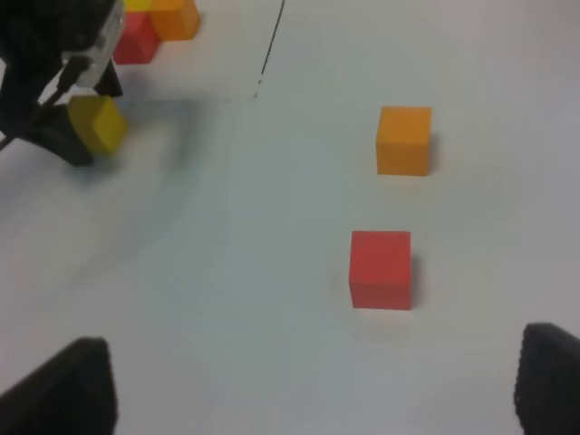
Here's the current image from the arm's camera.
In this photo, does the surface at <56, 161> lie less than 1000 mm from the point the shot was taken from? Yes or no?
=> yes
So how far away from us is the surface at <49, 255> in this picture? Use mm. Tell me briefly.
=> About 463 mm from the camera.
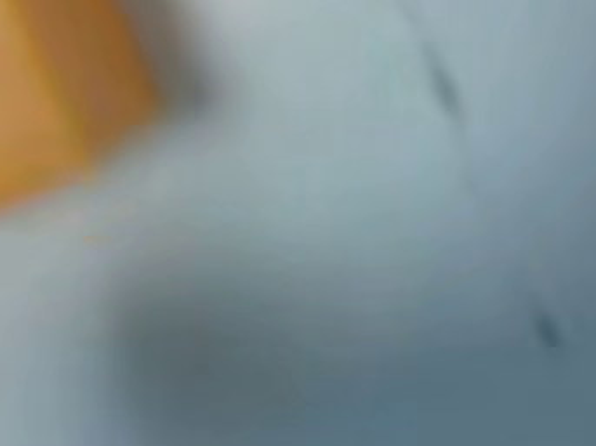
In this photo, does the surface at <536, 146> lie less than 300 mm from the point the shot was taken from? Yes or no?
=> yes
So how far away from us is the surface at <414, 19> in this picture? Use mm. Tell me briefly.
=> About 144 mm from the camera.
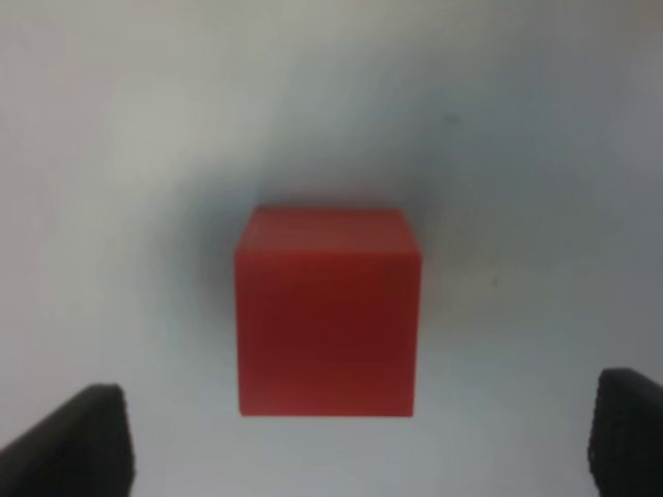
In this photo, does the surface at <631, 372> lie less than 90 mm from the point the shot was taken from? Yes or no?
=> no
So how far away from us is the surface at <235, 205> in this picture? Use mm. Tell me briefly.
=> About 167 mm from the camera.
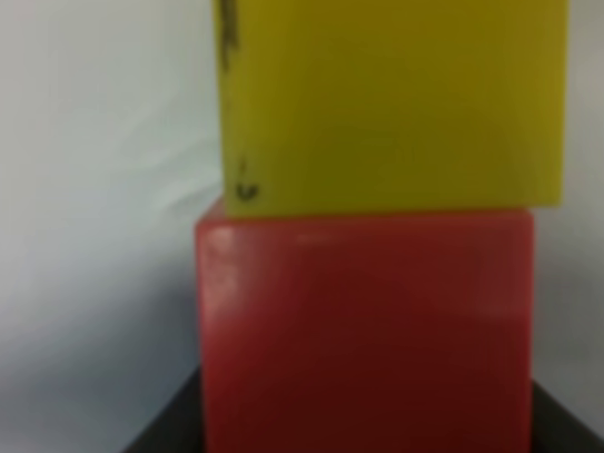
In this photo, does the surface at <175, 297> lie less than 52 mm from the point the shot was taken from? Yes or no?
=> no
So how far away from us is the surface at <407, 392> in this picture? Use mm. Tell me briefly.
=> About 86 mm from the camera.
